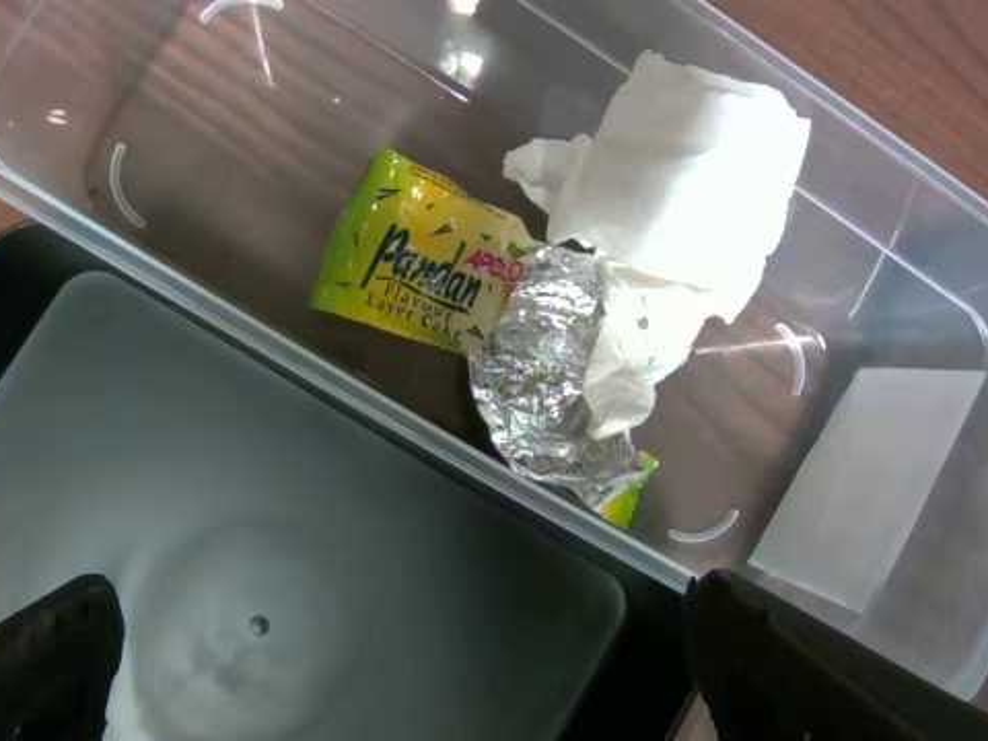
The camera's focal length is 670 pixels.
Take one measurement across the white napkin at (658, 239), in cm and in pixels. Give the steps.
Real span ~ 9.5 cm
Edge pixels: (548, 140), (739, 312)
Apparent span = sqrt((739 - 548)**2 + (312 - 140)**2) = 257 px
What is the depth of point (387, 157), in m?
0.21
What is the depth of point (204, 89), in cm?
24.3
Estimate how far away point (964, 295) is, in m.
0.21
